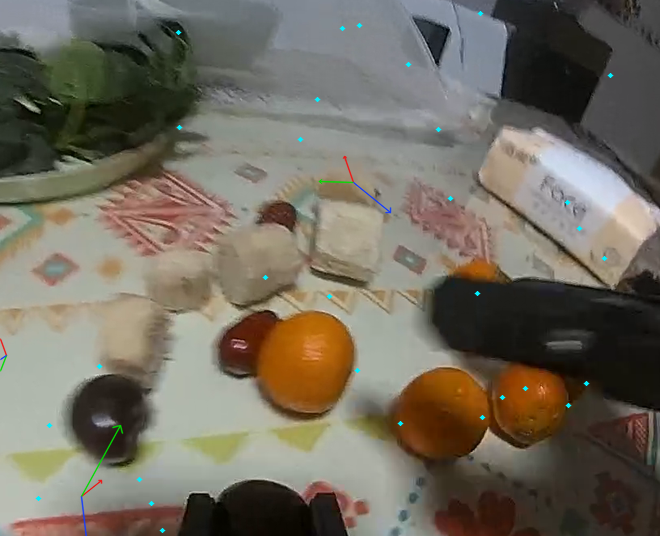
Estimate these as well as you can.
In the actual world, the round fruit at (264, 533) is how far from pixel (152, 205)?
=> around 19.6 cm
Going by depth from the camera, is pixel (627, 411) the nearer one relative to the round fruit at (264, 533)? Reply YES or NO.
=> NO
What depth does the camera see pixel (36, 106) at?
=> around 22.5 cm
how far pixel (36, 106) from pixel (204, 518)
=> around 23.3 cm
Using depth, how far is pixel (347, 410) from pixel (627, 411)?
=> around 16.8 cm
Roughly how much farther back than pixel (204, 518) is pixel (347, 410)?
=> around 8.4 cm
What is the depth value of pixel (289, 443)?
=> around 16.2 cm
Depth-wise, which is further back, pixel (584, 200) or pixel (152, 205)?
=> pixel (584, 200)
